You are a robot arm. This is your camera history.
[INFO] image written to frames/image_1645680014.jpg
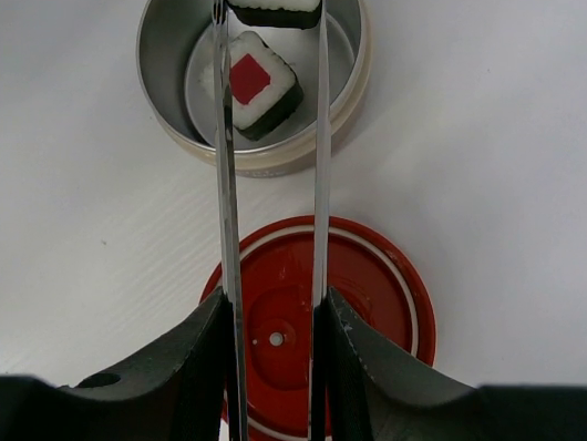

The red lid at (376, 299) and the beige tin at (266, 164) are 0.087 meters apart.
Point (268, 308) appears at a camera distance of 0.218 meters.
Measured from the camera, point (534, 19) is 0.236 meters away.
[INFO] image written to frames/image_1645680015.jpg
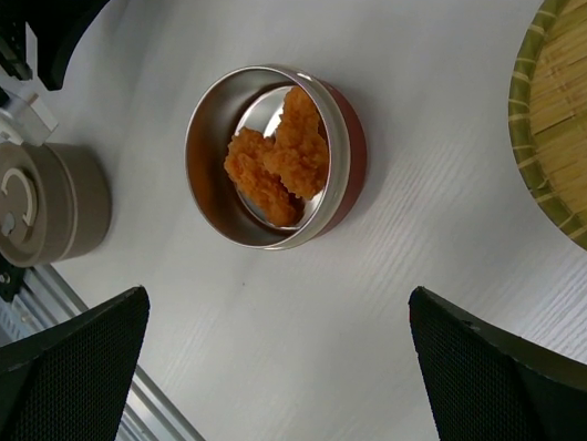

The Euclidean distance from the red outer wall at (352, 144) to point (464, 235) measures 0.086 meters.
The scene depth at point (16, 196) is 0.387 meters.
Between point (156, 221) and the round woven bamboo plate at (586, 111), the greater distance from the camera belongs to point (156, 221).
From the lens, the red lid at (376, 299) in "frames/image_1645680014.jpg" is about 0.220 meters away.
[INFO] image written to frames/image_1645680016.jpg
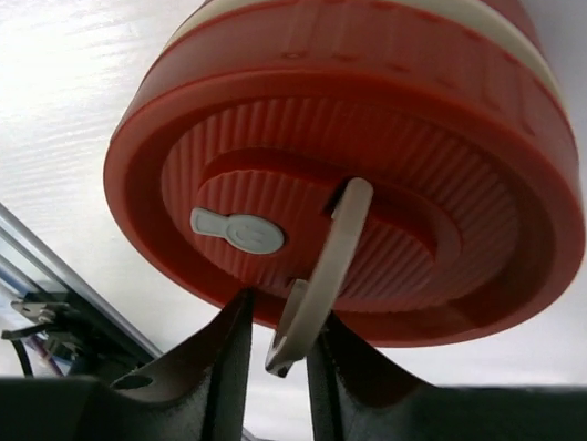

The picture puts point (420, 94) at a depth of 0.068 meters.
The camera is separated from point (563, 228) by 0.085 meters.
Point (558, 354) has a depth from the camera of 0.244 meters.
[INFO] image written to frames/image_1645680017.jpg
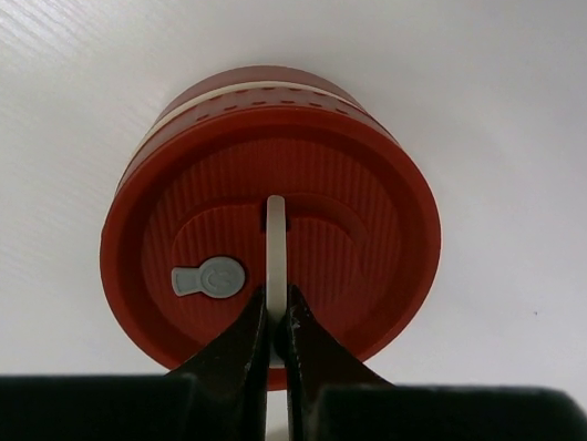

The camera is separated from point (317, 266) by 0.149 meters.
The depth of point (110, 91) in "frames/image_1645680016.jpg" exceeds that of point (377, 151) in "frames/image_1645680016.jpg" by 0.081 meters.
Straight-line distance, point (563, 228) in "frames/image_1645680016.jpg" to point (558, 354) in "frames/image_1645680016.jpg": 0.201 meters.
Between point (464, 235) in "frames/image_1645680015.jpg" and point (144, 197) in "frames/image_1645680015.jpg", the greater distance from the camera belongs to point (144, 197) in "frames/image_1645680015.jpg".
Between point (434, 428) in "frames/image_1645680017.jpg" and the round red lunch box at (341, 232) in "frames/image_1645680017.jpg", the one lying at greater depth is the round red lunch box at (341, 232) in "frames/image_1645680017.jpg".
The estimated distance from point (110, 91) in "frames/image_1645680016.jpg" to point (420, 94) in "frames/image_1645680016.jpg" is 0.137 meters.
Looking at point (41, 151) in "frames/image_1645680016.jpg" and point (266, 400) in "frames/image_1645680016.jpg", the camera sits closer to point (41, 151) in "frames/image_1645680016.jpg".
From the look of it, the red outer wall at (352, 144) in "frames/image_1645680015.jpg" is 0.257 meters from the camera.
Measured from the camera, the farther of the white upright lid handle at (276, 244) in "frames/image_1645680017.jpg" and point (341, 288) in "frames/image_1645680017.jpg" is point (341, 288) in "frames/image_1645680017.jpg".
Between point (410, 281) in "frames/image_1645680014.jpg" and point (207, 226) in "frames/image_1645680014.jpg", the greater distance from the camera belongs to point (207, 226) in "frames/image_1645680014.jpg".
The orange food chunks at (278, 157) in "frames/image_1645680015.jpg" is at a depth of 0.265 meters.
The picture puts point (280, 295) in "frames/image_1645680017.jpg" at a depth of 0.121 meters.
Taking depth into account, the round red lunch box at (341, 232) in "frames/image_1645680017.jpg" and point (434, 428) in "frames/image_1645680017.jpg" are 0.112 meters apart.
